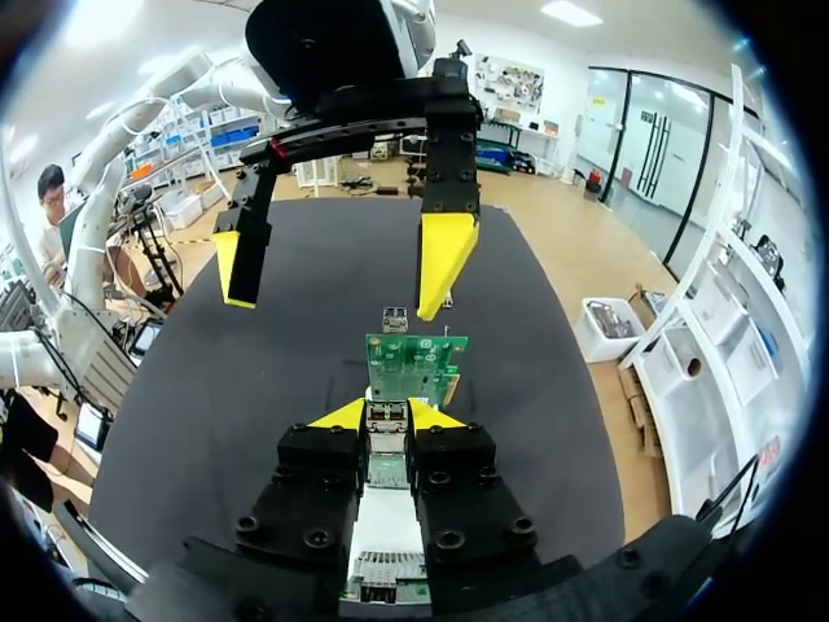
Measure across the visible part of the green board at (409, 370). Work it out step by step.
True span ≈ 6.5 cm
Opposite edges: (370, 369), (458, 372)
Apparent span = √((458 - 370)² + (372 - 369)²) = 88 px
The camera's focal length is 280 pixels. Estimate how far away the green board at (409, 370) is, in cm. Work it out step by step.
Distance from the camera = focal length × true span / apparent span = 280 × 6.5 / 88 = 20.7 cm
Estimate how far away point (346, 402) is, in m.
0.284
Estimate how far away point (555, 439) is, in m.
0.245
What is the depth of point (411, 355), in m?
0.182
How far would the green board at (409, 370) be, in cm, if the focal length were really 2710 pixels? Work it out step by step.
Distance from the camera = focal length × true span / apparent span = 2710 × 6.5 / 88 = 200.2 cm
